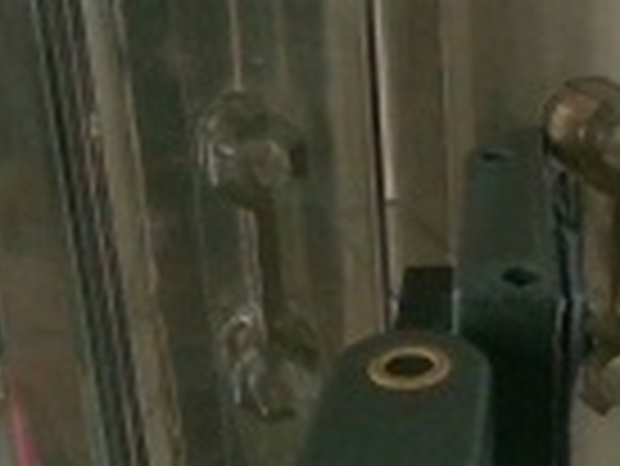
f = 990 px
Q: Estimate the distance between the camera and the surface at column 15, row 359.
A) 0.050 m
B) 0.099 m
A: B
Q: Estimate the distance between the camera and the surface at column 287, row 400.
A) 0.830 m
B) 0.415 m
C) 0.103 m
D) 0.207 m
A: C
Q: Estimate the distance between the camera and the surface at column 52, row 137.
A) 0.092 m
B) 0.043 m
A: A
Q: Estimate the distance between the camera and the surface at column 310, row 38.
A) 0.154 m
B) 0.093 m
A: B
